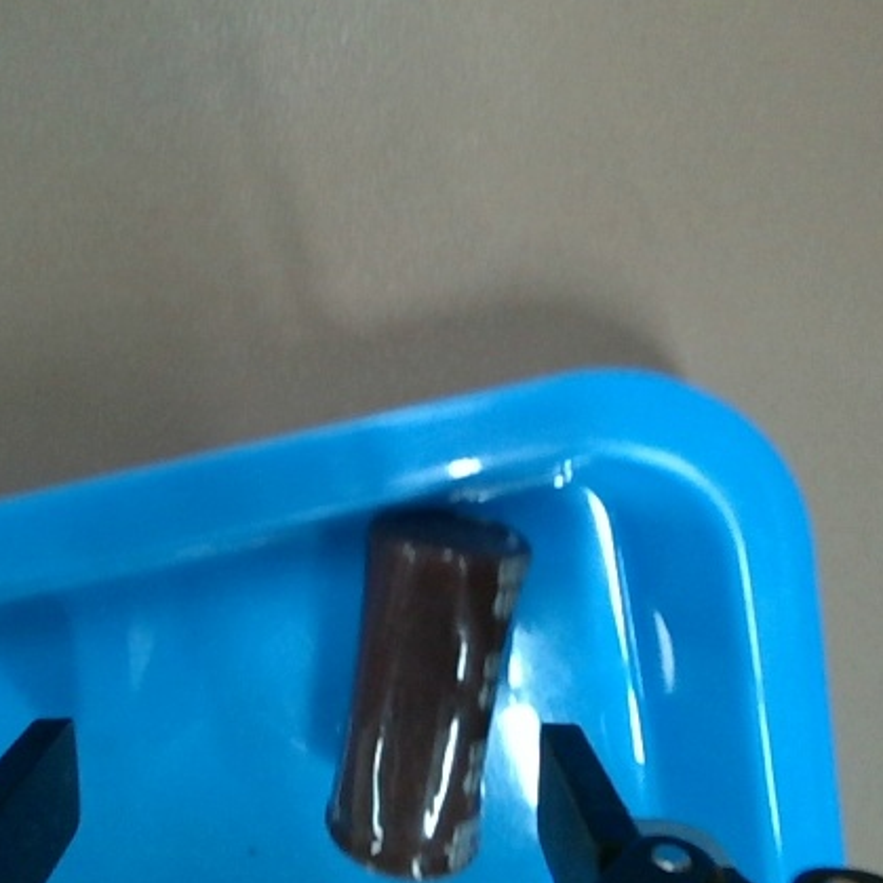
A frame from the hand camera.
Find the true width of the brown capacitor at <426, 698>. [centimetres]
~2.4 cm
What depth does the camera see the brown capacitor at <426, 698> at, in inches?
~5.4 in
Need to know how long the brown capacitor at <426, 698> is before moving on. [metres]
~0.065 m
